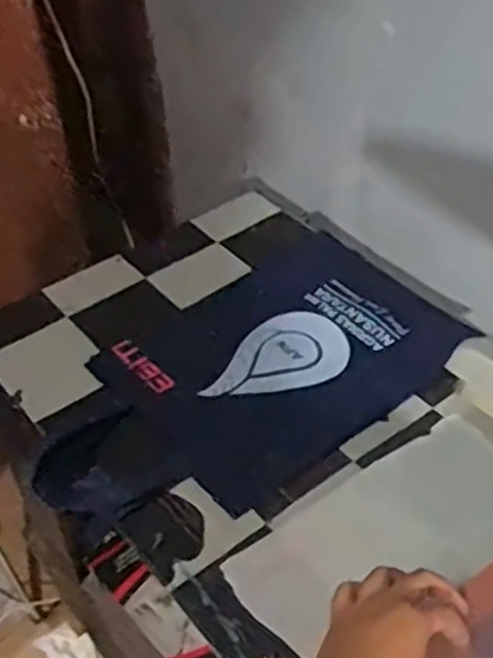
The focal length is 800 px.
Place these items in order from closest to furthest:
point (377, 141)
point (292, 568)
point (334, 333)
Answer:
point (292, 568) → point (334, 333) → point (377, 141)

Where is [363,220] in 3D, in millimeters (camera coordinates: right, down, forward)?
(185, -170, 1285)

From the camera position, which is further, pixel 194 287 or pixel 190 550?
pixel 194 287

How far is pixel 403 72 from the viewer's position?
3.654 ft

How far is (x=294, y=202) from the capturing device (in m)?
1.39

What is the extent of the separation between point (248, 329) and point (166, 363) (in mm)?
119

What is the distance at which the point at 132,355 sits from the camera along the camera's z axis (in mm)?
1001

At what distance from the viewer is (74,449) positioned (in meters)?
0.91

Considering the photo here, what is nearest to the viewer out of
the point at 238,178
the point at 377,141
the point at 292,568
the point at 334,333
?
the point at 292,568

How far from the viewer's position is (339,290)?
1101 mm

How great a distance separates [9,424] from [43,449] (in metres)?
0.66

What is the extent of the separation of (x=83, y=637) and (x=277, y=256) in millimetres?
844

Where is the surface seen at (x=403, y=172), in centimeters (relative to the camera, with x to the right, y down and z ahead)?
(23.1, -22.9, 120.0)

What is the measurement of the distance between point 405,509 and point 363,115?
0.63 metres

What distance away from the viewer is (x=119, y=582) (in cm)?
121.6

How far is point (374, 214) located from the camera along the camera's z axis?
4.129 ft

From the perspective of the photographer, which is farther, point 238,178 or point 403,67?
point 238,178

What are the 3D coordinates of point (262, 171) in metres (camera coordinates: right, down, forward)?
(0.028, -0.273, 1.413)

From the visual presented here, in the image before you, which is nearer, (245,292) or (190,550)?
(190,550)

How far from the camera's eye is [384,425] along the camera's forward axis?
924 millimetres

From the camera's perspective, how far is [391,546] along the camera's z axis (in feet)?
2.54

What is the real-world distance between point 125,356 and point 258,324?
181 mm

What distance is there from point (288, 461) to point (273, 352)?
18.1 centimetres
